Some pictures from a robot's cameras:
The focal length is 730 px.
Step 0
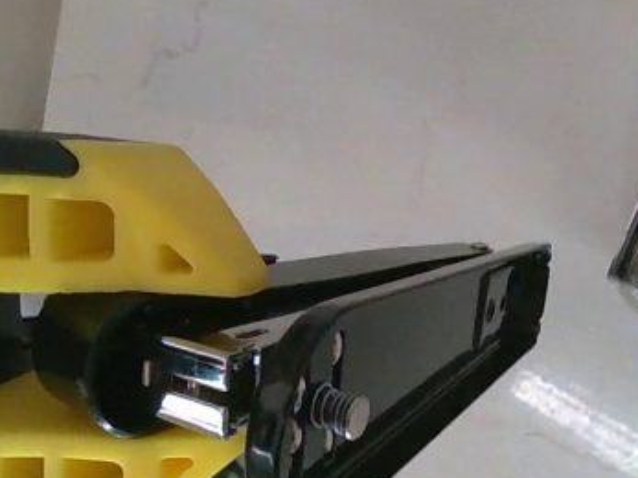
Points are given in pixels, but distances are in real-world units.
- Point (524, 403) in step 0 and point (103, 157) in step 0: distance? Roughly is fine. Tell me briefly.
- Approximately 21 centimeters.
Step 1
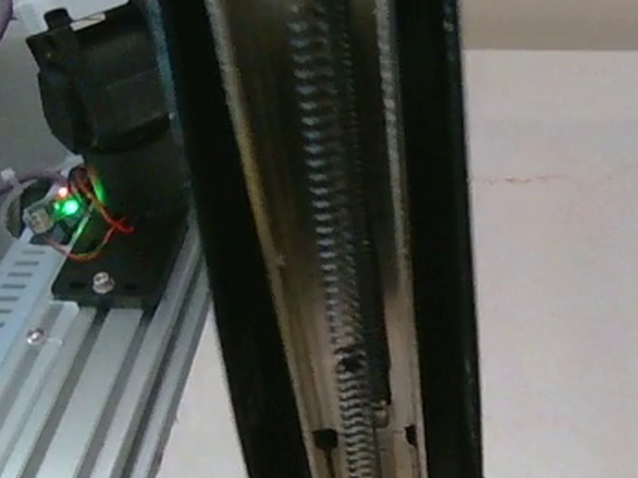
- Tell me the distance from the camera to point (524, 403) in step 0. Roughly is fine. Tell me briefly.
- About 28 centimeters.
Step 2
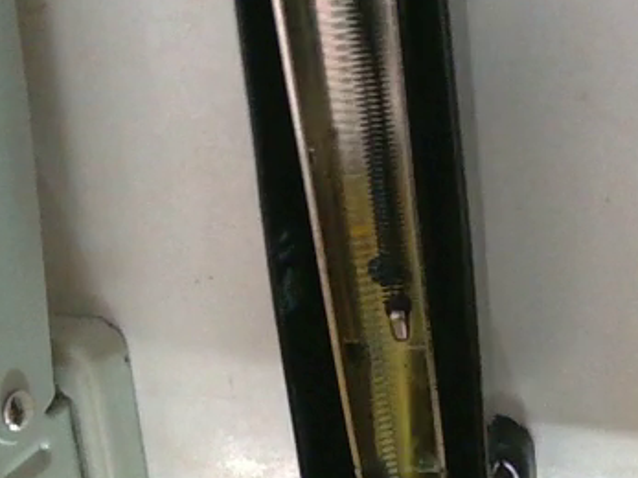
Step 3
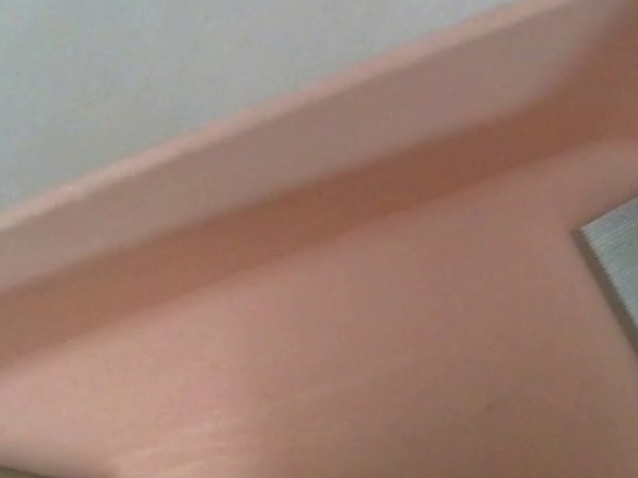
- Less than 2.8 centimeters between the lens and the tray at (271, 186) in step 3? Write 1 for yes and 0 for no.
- 0
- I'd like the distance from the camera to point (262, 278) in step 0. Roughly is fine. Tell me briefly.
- 13 centimeters, roughly.
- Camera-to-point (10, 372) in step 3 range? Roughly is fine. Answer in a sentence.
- It's roughly 10 centimeters from the lens.
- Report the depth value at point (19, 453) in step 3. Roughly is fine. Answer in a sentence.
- I'd estimate 10 centimeters.
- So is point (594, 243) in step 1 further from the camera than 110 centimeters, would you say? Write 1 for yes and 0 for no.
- 0
